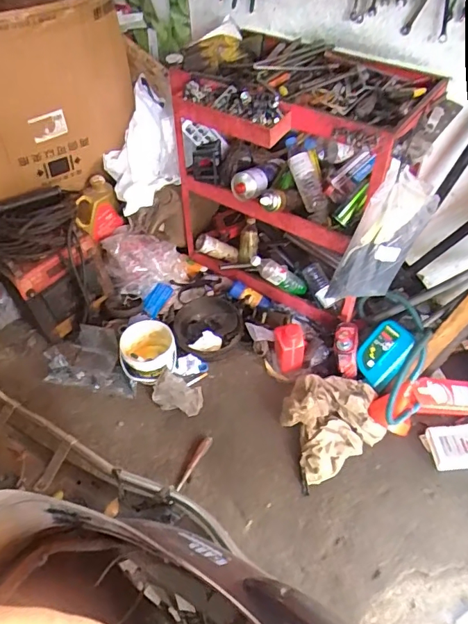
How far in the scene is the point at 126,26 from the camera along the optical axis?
1.50m

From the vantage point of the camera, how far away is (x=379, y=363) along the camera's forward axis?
1.44 metres

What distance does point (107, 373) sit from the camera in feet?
5.11

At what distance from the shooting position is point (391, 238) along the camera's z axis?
1206 millimetres

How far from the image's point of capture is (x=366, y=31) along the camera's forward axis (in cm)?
126.6

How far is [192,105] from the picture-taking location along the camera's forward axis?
1194 mm

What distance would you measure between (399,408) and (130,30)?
4.638 ft

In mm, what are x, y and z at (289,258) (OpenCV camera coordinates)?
(201, -191, 1719)

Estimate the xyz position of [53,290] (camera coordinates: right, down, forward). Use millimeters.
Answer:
(-595, -70, 1569)

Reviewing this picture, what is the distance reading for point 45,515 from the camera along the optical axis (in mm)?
715

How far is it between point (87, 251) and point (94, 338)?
289mm

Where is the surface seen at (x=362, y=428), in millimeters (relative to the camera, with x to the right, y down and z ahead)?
(369, 335, 1374)

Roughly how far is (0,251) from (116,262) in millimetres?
363

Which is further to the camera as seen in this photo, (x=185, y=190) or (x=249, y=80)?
(x=185, y=190)

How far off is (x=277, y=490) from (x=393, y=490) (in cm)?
31.8

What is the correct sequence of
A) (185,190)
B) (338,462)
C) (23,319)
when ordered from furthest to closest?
(23,319) → (185,190) → (338,462)

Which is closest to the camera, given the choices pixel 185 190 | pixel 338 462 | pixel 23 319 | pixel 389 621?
pixel 389 621

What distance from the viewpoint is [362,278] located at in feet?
4.19

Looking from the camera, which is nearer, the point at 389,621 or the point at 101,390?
the point at 389,621

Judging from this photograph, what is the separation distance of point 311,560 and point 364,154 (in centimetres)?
113.6

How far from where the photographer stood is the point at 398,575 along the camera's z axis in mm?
1185

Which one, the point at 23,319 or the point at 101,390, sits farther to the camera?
the point at 23,319

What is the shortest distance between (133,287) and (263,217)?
0.56 meters
